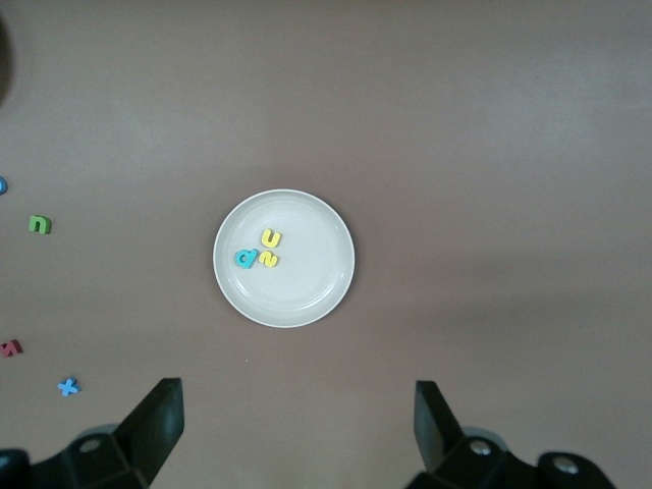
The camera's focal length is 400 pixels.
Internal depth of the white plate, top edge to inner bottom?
1.8 centimeters.
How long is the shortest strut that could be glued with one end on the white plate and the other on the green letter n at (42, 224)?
24.4 centimeters.
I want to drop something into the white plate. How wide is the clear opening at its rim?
18.6 centimeters.
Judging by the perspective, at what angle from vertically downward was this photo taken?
9°.
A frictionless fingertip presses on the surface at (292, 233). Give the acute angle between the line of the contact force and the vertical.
2°.
